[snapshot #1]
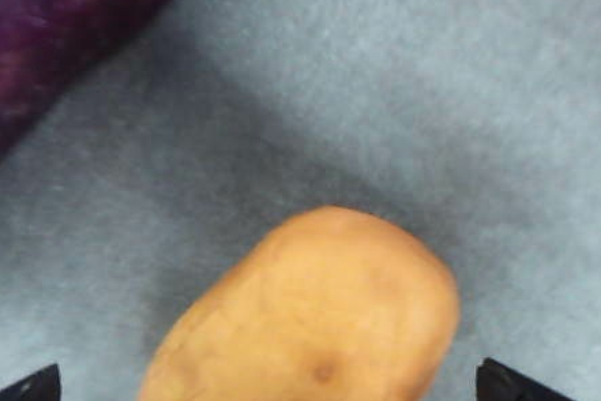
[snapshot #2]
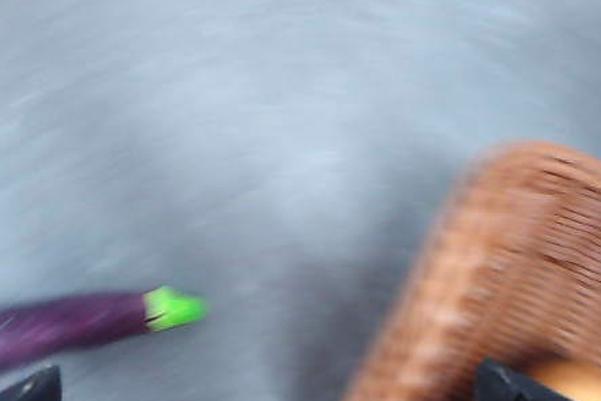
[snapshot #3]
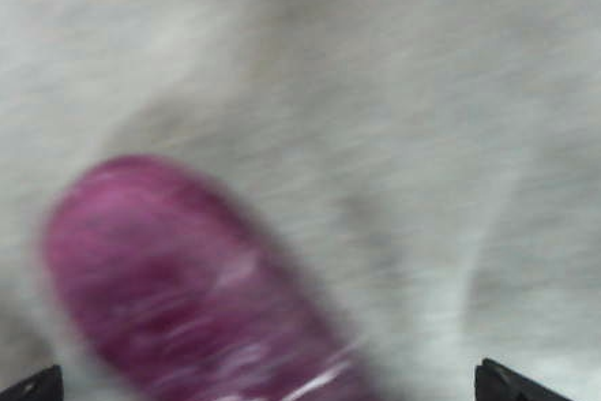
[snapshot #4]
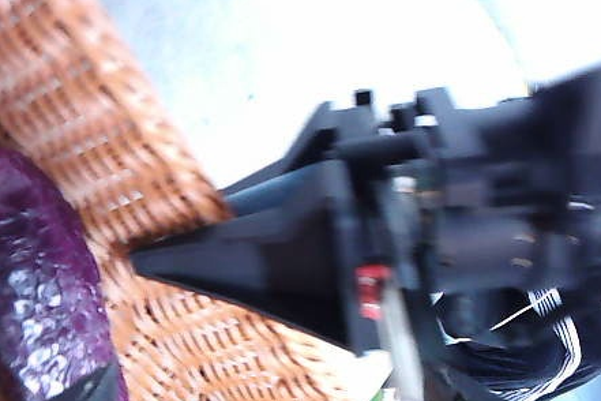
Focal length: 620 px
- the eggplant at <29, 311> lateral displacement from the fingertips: 7.8 cm left
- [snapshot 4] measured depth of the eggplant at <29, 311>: 20.1 cm
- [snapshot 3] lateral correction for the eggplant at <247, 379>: 0.4 cm left
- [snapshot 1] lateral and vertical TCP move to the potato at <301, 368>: 0.7 cm right and 0.3 cm up
